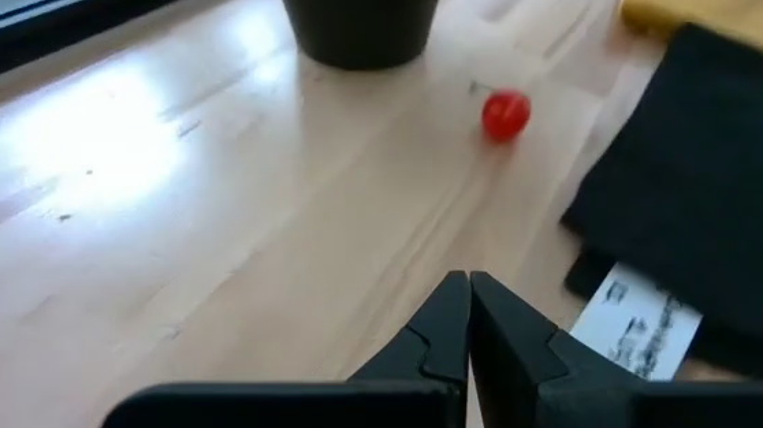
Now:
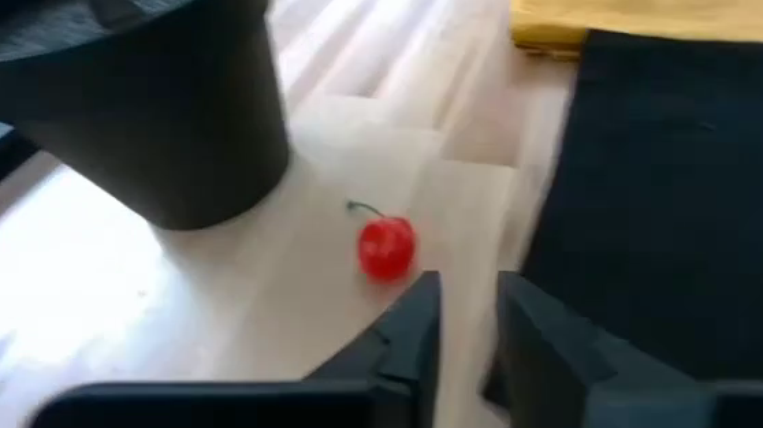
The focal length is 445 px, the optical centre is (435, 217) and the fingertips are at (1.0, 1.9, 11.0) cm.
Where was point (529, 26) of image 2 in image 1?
[640, 5]
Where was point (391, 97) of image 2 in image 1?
[511, 27]
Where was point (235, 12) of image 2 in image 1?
out of view
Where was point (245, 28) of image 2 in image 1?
out of view
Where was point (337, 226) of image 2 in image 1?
[455, 104]
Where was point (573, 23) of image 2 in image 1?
[676, 14]
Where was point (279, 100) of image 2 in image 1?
out of view
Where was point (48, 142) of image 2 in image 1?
out of view
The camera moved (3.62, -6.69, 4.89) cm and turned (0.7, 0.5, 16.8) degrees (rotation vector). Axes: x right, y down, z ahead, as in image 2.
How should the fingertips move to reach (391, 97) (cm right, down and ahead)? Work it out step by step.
Match in image 1: (511, 27)
Lens distortion: small
Without the rotation = (511, 27) rotated by (-0.7, -0.5, -16.8) degrees = (450, 20)
Shift in y = 20 - 97 = -77 px
Pixels from centre = 20 - 217 = -197 px
Depth = (focal length * move down - pixels from centre * move ahead) / shift = (445 * (-6.69) - (-197) * 4.89) / (-77) = (-2977.05 - (-963.33)) / (-77) = -2013.72 / (-77) = 26.2 cm
Right of the camera = (x - centre x) * depth / focal length = (391 - 435) * 26.2 / 445 = -2.6 cm
Down from the camera = (y - centre y) * depth / focal length = (97 - 217) * 26.2 / 445 = -7.1 cm
From the fingertips = (right, down, depth) - fingertips = (-2.6, -7.1, 26.2) - (1.0, 1.9, 11.0) = (-3.6, -9.0, 15.2) cm
Between the fingers? no
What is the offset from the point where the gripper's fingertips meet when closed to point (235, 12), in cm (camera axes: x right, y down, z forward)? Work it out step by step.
Match in image 1: out of view, so can't triangulate
Depth: about 15.1 cm
Right of the camera = (x - centre x) * depth / focal length = (235 - 435) * 15.1 / 445 = -6.8 cm
Down from the camera = (y - centre y) * depth / focal length = (12 - 217) * 15.1 / 445 = -7.0 cm
From the fingertips = (right, down, depth) - fingertips = (-6.8, -7.0, 15.1) - (1.0, 1.9, 11.0) = (-7.8, -8.9, 4.1) cm
Between the fingers? no
